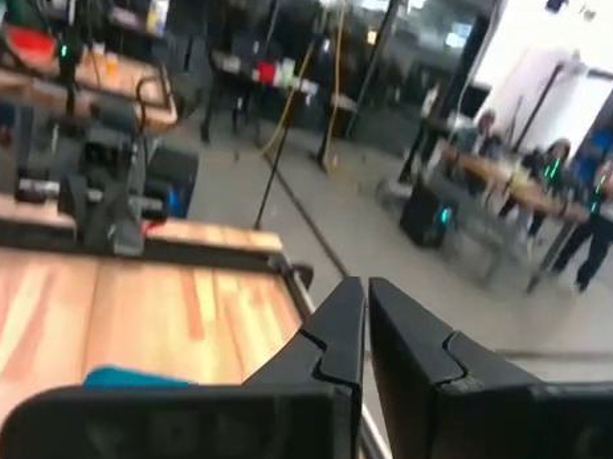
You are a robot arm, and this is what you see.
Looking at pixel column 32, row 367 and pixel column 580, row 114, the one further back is pixel column 580, row 114.
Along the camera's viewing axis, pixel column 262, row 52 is 4.66 m out.
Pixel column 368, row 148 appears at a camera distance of 5.40 m.
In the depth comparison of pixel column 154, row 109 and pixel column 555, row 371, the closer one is pixel column 154, row 109.
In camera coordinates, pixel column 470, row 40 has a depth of 4.95 m.
